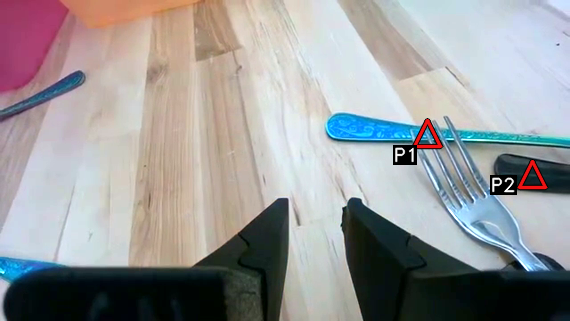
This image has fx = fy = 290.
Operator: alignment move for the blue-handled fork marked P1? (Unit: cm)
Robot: right by 6.6 centimeters, then up by 1.5 centimeters
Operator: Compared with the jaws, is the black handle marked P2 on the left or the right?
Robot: right
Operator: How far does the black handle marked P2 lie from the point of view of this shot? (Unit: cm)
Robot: about 13.8 centimeters
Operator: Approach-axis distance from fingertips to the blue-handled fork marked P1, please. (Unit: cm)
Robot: about 5.7 centimeters
